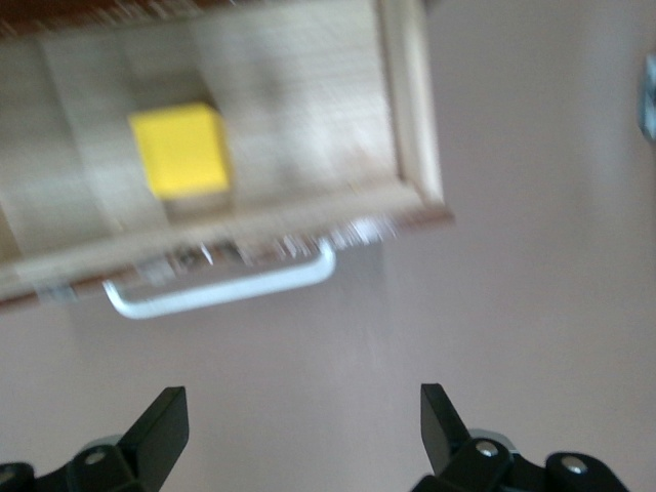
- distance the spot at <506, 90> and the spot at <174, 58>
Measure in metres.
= 0.339
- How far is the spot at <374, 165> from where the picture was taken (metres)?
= 0.308
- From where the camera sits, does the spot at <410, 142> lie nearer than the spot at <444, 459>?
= no
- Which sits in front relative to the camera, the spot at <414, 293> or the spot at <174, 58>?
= spot at <174, 58>
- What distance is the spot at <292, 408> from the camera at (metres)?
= 0.477
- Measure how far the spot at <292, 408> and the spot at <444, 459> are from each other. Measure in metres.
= 0.391
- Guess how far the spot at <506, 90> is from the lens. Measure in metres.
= 0.428
